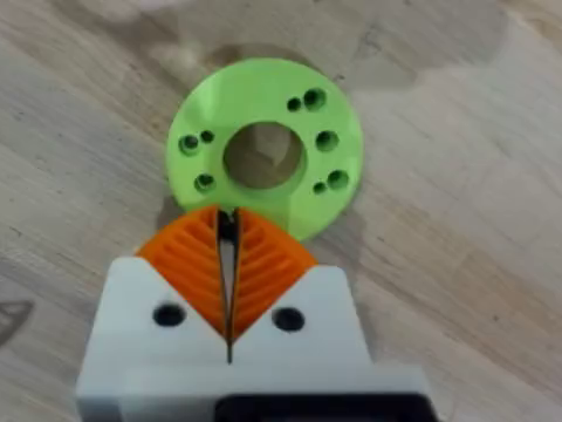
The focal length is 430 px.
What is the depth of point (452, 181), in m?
0.22
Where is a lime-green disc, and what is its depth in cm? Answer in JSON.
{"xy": [264, 89], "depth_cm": 18.4}
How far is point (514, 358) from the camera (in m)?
0.26
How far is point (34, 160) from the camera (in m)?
0.21
